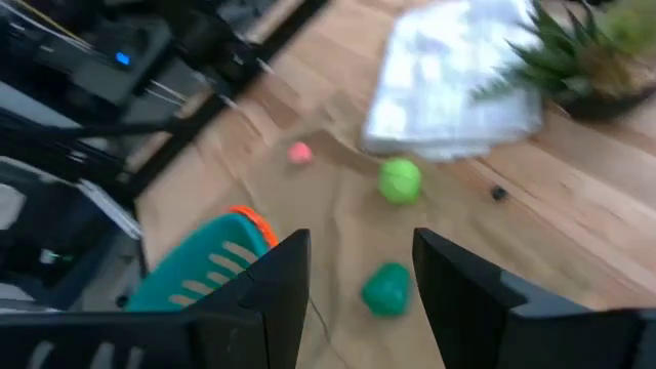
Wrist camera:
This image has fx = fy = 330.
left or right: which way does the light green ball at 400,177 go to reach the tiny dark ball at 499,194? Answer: right
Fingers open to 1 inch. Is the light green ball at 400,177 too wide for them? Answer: yes
